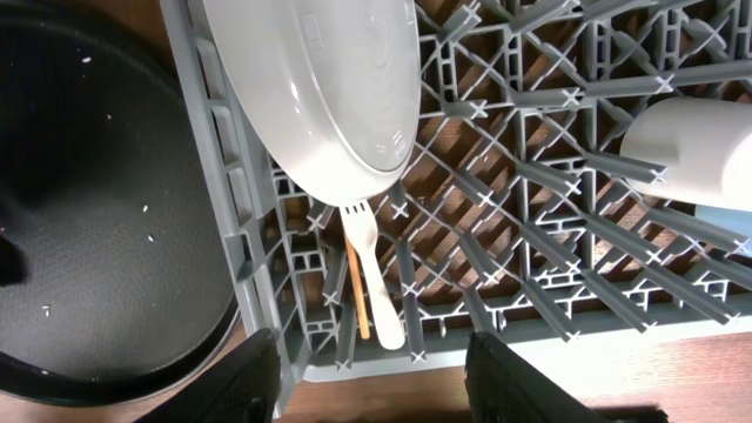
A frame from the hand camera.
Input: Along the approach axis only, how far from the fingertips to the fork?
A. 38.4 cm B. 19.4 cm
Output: B. 19.4 cm
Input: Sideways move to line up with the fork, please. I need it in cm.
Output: Left: 1.2 cm
